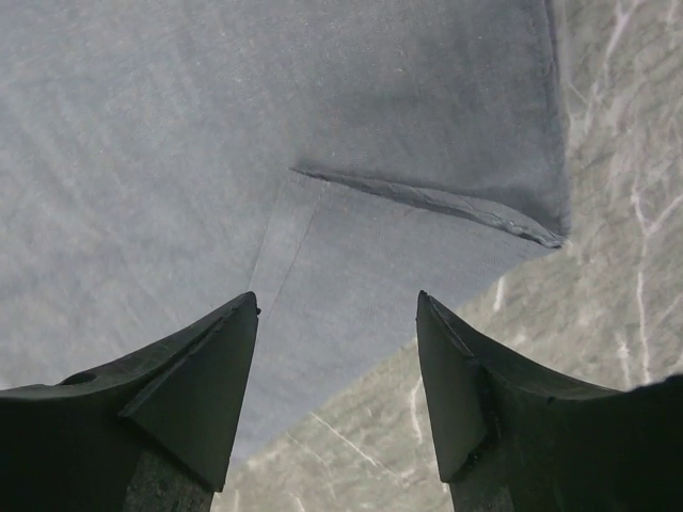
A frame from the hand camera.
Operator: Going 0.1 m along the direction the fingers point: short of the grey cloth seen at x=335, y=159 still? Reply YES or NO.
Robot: NO
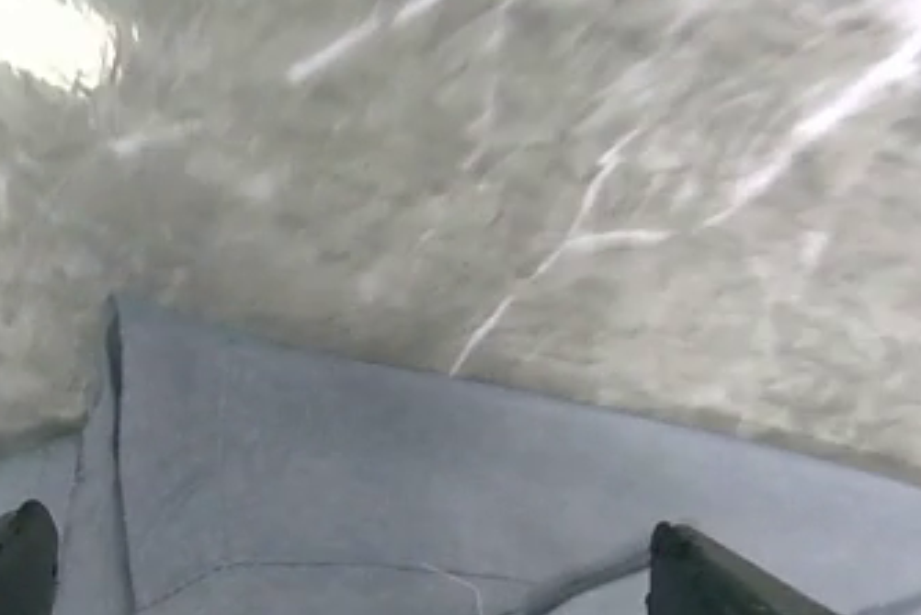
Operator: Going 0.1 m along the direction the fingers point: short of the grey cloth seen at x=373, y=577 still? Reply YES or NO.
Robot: NO
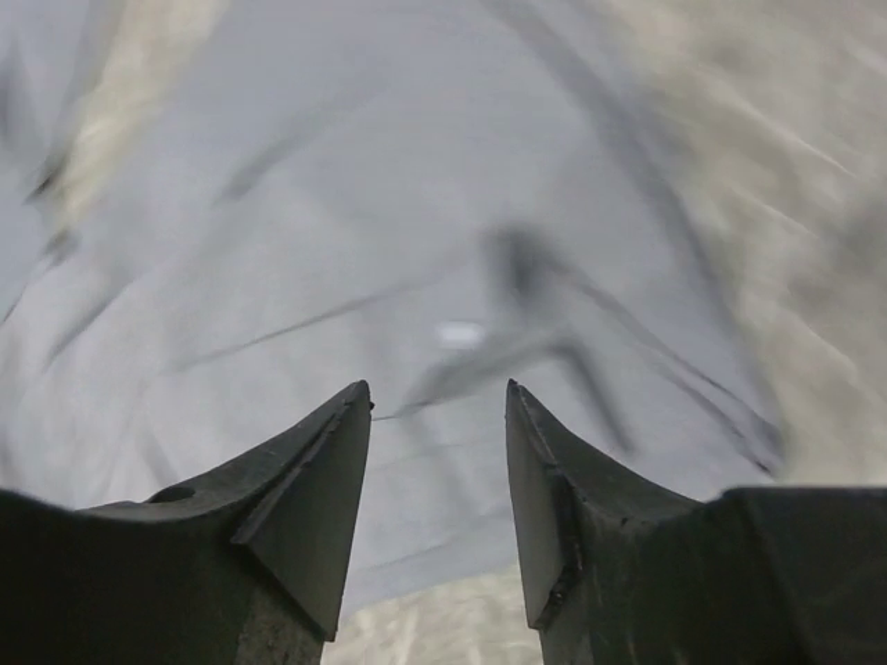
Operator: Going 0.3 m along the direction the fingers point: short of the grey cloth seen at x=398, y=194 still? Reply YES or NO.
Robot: NO
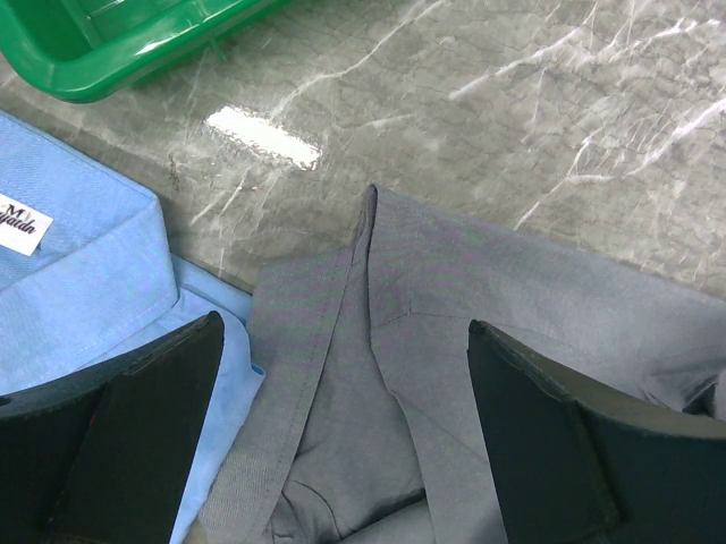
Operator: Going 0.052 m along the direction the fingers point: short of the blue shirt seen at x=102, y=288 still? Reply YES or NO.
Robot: NO
